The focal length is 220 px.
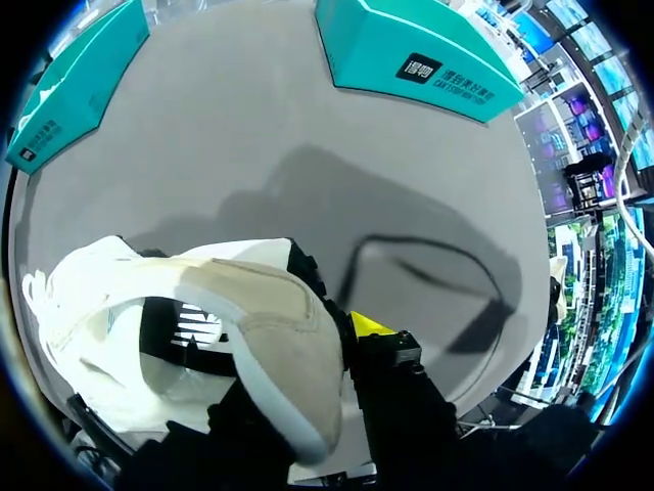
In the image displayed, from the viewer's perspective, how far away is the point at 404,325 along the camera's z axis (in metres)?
0.24

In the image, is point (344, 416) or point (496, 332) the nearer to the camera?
point (344, 416)

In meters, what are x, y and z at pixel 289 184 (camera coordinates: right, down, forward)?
(-0.046, -0.056, 0.231)

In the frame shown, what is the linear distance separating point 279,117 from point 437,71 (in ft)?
0.79

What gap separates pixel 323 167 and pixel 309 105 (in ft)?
0.31

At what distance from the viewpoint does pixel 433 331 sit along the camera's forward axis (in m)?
0.26

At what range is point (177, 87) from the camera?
8.04 inches

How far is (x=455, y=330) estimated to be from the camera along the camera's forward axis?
264 mm

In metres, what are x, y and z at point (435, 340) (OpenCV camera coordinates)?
(0.147, 0.147, 0.254)

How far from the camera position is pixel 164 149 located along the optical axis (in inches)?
7.70

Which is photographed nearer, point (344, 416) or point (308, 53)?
point (344, 416)

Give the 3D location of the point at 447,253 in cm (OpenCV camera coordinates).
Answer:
(16.2, 2.4, 27.4)

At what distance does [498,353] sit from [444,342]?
192mm

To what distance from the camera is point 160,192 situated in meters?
0.19

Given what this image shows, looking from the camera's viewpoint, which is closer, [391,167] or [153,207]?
[153,207]

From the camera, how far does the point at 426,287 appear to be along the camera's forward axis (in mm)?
259

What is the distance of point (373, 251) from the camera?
9.68 inches

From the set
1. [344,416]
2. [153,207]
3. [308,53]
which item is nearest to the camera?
[153,207]

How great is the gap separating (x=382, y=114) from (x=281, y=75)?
0.527ft

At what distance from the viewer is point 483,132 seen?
34.6 cm

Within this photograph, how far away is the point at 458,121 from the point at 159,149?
493 millimetres

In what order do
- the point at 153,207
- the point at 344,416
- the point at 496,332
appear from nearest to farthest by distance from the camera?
the point at 153,207 < the point at 344,416 < the point at 496,332

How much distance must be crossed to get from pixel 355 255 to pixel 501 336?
35.8 centimetres
